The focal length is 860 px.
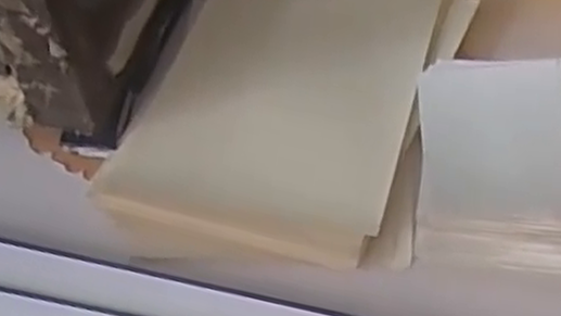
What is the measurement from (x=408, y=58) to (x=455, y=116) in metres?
0.088

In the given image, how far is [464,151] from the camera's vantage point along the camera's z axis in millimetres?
459

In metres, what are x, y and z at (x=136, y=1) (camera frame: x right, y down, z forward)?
(-0.089, -0.097, 0.546)

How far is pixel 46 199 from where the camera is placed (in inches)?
20.34

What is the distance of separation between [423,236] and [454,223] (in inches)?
1.13

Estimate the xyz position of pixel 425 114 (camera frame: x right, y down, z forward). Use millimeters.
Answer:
(82, -24, 480)

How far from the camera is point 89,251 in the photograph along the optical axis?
0.493 meters

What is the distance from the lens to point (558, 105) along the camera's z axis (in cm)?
46.9

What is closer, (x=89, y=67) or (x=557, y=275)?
(x=557, y=275)

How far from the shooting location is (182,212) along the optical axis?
1.646 ft

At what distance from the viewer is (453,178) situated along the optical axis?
44.9 cm

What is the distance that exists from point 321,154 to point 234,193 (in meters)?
0.057

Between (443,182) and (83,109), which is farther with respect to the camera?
(83,109)

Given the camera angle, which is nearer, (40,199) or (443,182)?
(443,182)

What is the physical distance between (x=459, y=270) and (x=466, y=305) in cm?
2.0

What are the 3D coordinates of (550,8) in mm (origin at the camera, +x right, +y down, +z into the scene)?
(184, -102, 580)

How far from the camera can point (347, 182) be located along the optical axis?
49.8 centimetres

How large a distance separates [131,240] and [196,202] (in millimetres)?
44

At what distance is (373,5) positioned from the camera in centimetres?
58.1

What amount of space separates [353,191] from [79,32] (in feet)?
0.581

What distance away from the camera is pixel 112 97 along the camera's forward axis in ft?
1.752
